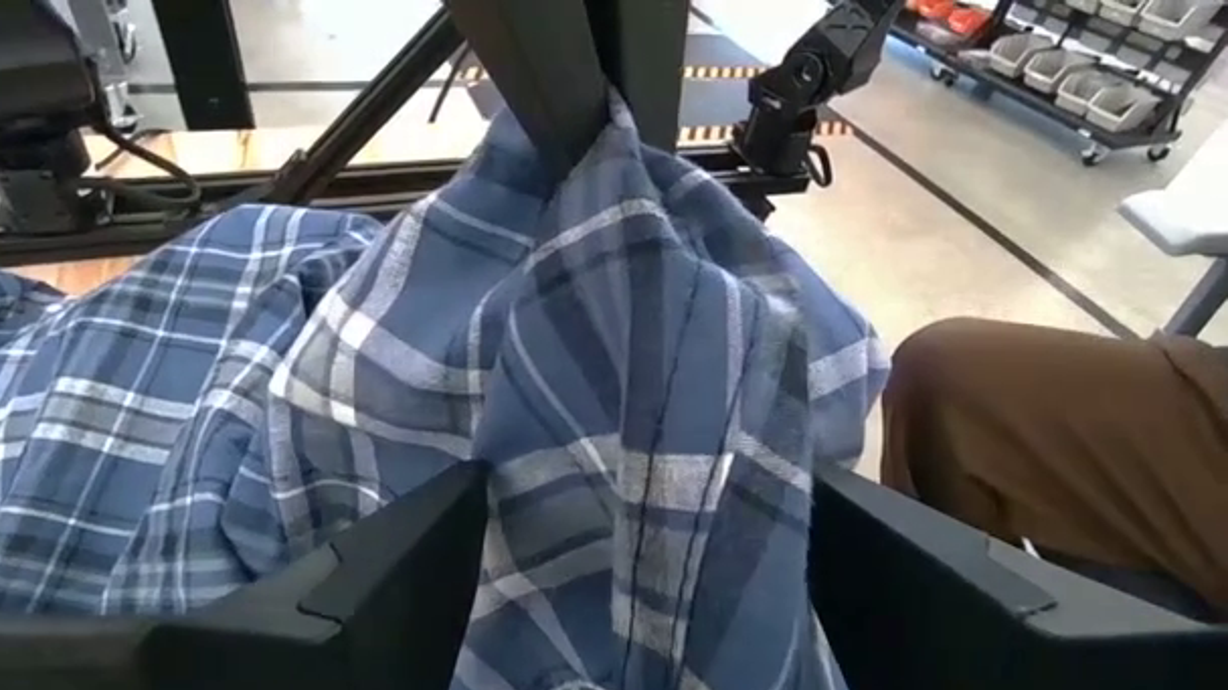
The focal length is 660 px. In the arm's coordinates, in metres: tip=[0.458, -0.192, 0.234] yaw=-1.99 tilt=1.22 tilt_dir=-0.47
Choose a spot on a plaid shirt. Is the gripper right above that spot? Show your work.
Plaid shirt: pixel (622, 405)
Where the gripper would land: (646, 485)
Offset right in the picture ≈ -0.008 m
Offset up in the picture ≈ -0.005 m (measured in the arm's xy plane; from this camera angle, the point appears above the landing spot)
Picture right, in the arm's axes = (cos(yaw), sin(yaw)) = (cos(-1.99), sin(-1.99)) = (-0.407, -0.913)
Picture up, in the arm's axes = (-sin(yaw), cos(yaw)) = (0.913, -0.407)
Move = offset right × picture right + offset up × picture up = -0.008 × (-0.407, -0.913) + (-0.005) × (0.913, -0.407) = (-0.001, 0.009) m
Target = tip + move = (0.458, -0.192) + (-0.001, 0.009) = (0.457, -0.183) m
Length of the move = √((-0.001)² + 0.009²) = 0.009 m
Lined up (within 0.02 m)? 0.009 < 0.02, so yes
